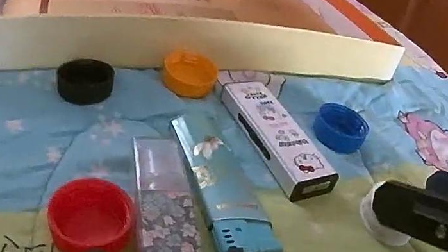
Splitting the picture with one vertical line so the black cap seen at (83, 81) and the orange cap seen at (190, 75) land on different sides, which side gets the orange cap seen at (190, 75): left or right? right
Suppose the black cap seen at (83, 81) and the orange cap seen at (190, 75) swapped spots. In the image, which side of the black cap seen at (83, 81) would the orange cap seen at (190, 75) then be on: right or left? left
